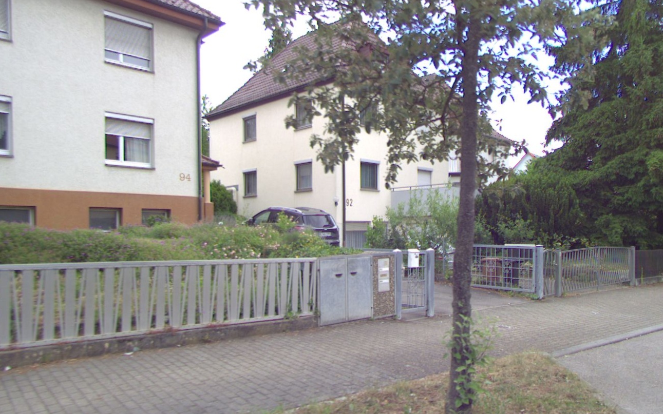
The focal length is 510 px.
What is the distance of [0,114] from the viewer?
45.9 ft

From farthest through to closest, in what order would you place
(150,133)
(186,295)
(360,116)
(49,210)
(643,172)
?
(643,172)
(150,133)
(49,210)
(186,295)
(360,116)

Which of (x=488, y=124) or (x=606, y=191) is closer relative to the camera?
(x=488, y=124)

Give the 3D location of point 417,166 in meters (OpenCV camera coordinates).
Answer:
(4.29, -1.90, 25.28)

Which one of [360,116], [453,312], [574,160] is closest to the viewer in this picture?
[360,116]

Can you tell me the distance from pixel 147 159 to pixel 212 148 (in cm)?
1281

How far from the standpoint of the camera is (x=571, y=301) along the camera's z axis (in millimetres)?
11387

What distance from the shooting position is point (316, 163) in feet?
73.9

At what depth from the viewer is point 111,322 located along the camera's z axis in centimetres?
597

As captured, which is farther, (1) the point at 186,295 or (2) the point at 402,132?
(1) the point at 186,295

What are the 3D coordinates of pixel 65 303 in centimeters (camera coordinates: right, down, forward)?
(-295, 104, 573)

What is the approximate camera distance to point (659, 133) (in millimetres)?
18671

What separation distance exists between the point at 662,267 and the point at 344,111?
1817cm

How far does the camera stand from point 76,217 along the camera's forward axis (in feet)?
48.0

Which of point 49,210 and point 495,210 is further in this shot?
point 495,210

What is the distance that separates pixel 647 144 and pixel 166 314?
19.6 m

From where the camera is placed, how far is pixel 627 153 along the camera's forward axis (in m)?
19.6

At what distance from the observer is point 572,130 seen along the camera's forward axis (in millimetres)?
23578

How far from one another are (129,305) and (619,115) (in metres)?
22.1

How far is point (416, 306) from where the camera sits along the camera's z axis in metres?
9.29

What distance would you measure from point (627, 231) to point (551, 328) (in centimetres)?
1363

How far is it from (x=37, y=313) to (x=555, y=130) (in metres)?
22.7

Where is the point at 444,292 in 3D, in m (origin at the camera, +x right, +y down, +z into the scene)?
(2.82, 2.04, 12.44)
